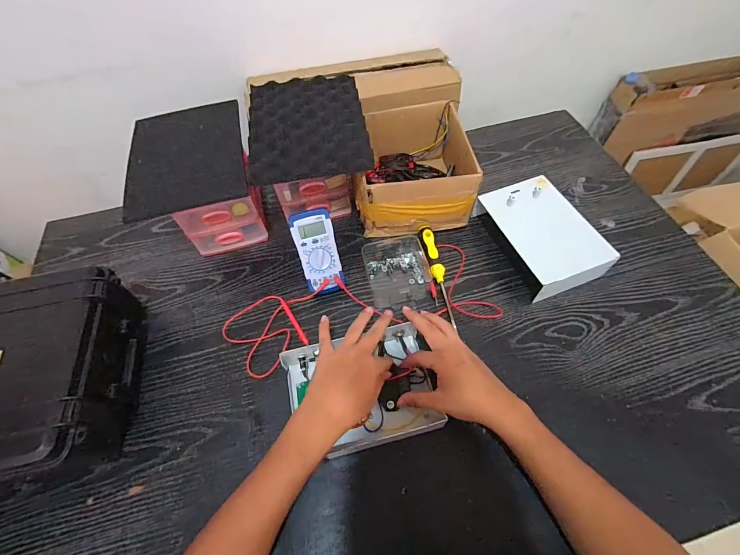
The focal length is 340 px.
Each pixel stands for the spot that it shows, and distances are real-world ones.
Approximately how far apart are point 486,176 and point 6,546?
39.55 inches

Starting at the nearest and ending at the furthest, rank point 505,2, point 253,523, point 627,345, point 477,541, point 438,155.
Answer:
1. point 253,523
2. point 477,541
3. point 627,345
4. point 438,155
5. point 505,2

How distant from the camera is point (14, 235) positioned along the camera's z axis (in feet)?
4.138

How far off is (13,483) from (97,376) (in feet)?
0.599

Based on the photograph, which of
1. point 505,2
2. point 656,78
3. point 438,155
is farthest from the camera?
point 505,2

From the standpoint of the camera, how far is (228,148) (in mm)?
641

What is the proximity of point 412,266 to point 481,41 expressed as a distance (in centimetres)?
207.6

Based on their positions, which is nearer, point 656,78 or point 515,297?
point 515,297

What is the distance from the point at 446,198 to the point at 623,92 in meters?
1.183

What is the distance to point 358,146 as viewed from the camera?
54.9 centimetres

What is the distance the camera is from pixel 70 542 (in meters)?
0.428

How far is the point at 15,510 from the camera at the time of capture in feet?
1.476

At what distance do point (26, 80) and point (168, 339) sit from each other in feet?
3.890

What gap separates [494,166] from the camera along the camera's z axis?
77.6 cm

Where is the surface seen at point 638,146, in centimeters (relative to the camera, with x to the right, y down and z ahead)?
(109.7, -53.5, 138.4)

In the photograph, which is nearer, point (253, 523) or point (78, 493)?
point (253, 523)

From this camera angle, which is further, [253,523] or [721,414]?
[721,414]

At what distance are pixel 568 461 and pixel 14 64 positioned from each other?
5.655 feet

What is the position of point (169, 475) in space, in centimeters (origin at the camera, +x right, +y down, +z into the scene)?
(-27.6, 27.4, 46.7)

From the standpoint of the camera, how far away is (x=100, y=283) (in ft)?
1.636

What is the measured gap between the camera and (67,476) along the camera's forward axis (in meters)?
0.451

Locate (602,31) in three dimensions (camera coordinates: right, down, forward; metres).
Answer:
(1.094, -1.162, 1.596)

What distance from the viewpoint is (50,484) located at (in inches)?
17.70
